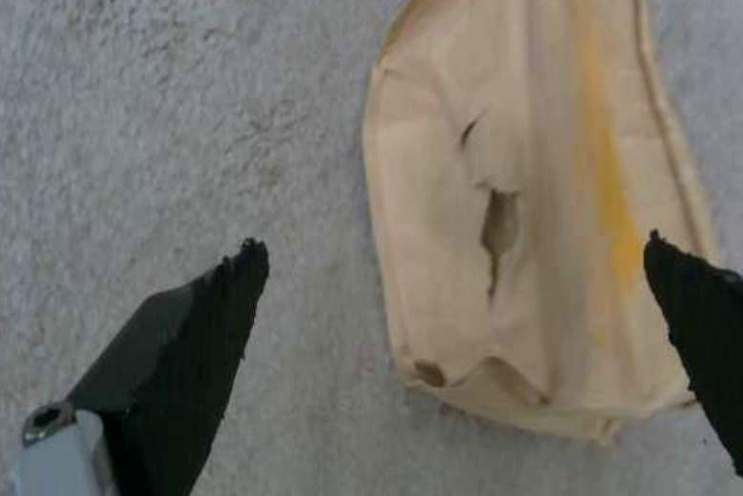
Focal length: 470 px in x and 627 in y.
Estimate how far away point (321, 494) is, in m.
0.19
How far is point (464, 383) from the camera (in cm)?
17.3
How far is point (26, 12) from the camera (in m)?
0.20
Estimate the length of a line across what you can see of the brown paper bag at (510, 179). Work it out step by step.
Real size ≈ 12.3 cm
Edges: (370, 201), (687, 153)
Apparent size = √((687 - 370)² + (201 - 153)²) = 321 px
